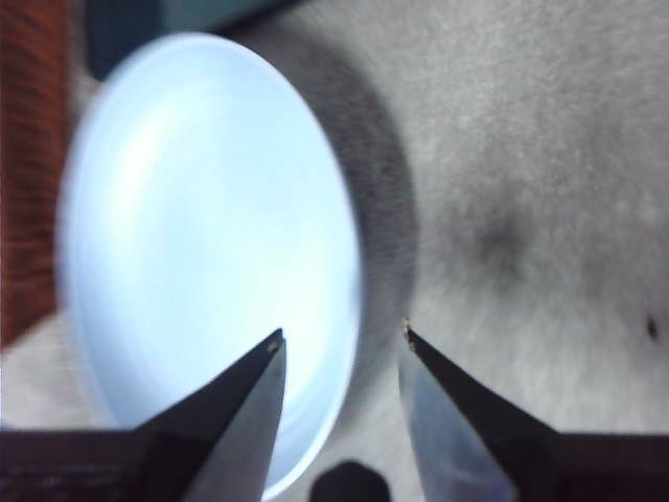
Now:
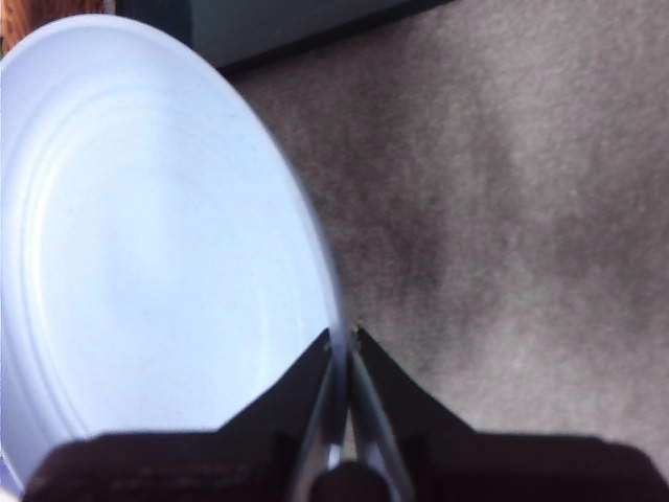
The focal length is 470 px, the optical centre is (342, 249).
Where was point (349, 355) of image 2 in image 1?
on the gripper
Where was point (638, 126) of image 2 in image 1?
[585, 79]
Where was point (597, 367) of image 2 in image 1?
[549, 336]
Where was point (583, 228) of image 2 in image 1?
[532, 192]
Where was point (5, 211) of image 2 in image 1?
out of view
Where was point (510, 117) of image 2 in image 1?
[457, 78]
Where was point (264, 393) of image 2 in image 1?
on the gripper
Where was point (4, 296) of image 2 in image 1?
out of view
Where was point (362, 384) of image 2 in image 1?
on the gripper
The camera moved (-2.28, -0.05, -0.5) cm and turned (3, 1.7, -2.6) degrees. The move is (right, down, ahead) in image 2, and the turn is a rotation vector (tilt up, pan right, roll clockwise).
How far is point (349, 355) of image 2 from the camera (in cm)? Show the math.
Same point in image 1: it moves with the camera, so can't triangulate
Depth ≈ 11.5 cm
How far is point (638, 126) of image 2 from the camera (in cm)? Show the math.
Same point in image 1: (585, 79)
Lens distortion: small
With the camera's turn undone = (585, 79) rotated by (-3, -1.7, 2.6) degrees = (570, 119)
Disparity in x = 570 - 638 = -68 px
Pixels from centre = 570 - 342 = 228 px
Depth = (focal length * move right - pixels from centre * move ahead) / disparity = (470 * (-2.28) - 228 * (-0.5)) / (-68) = (-1071.6 - (-114)) / (-68) = -957.6 / (-68) = 14.1 cm
